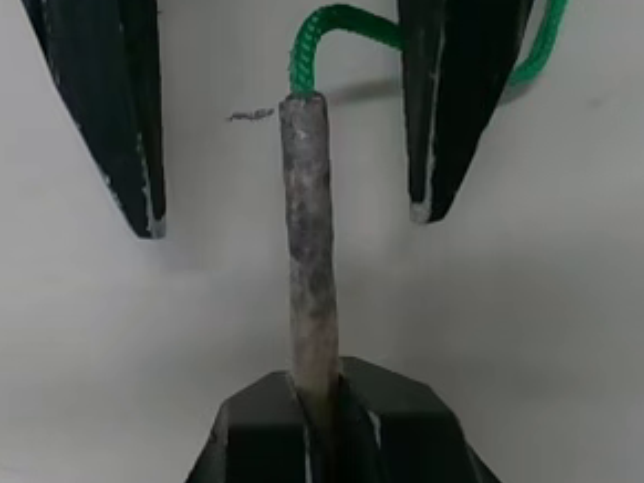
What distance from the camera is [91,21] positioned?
0.086 meters

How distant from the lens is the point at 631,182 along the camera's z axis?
0.125 m

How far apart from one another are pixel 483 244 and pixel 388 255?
0.013 m

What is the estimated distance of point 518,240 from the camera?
0.121 meters

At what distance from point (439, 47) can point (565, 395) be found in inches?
2.05

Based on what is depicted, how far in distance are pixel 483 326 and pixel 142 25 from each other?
59 millimetres

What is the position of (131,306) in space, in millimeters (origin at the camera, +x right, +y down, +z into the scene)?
(-26, 9, 116)

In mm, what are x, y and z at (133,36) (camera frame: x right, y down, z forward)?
(-19, -21, 89)

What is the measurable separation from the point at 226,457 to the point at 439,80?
0.146ft

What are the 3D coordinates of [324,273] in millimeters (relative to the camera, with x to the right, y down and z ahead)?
(0, 4, 104)

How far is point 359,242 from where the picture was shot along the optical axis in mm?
118

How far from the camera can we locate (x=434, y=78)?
9.2 cm

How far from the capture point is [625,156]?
0.126 m

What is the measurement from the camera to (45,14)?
85 millimetres

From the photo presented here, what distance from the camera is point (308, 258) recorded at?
10.4 cm

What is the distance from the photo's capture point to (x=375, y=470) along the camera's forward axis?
0.073m

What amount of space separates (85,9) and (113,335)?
0.153 feet
